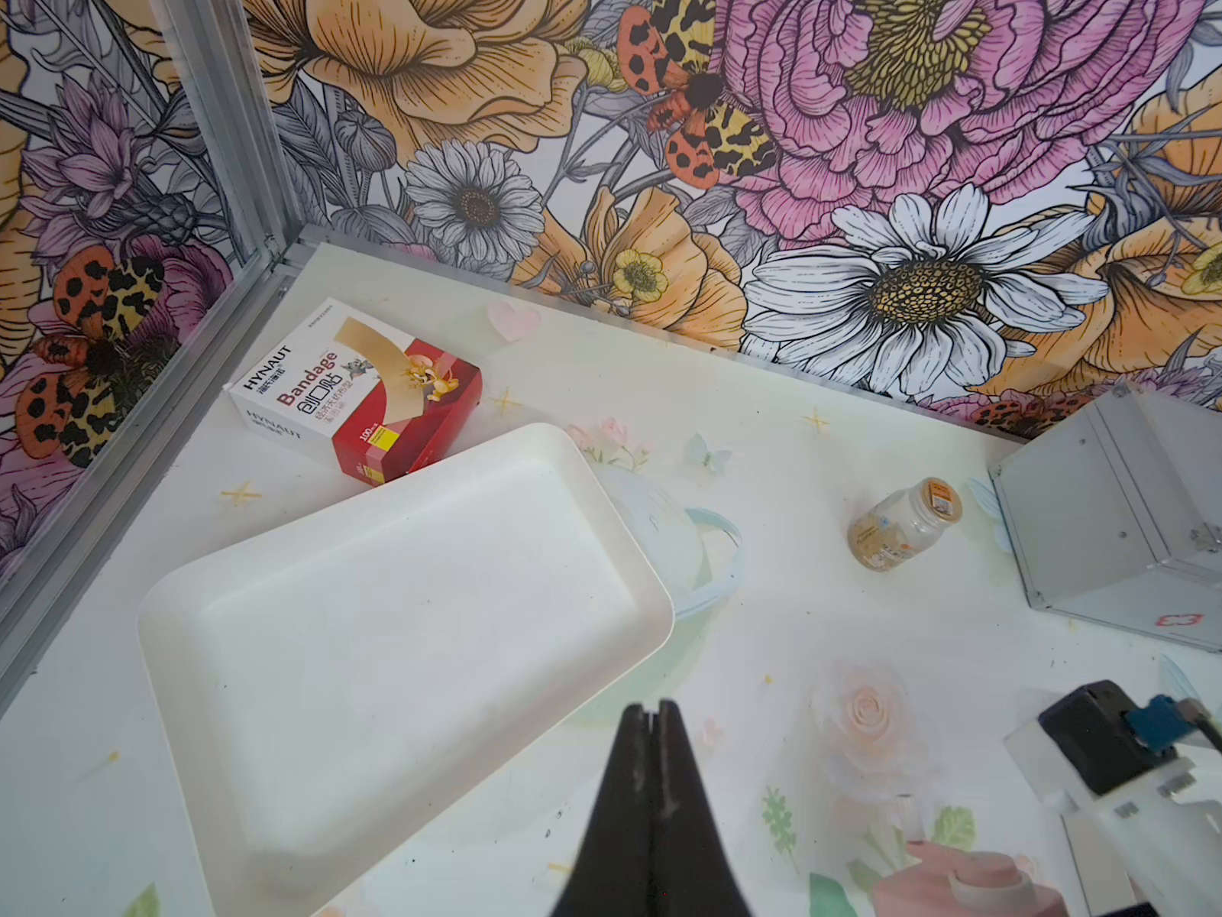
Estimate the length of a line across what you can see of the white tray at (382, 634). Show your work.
Physical size ≈ 18.9 cm
Edges: (339, 503), (459, 797)
Apparent size = √((459 - 339)² + (797 - 503)²) = 318 px
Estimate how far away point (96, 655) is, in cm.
29.5
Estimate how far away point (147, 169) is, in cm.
37.6
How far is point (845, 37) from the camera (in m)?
0.368
